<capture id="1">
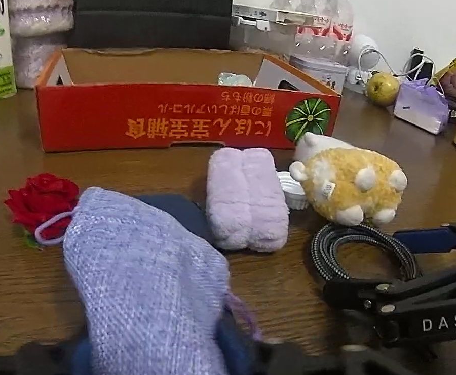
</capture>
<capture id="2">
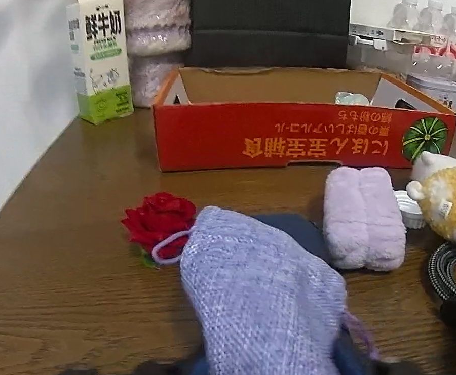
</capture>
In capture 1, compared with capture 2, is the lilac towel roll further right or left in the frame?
left
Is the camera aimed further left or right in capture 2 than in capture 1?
left
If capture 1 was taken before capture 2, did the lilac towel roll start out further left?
yes
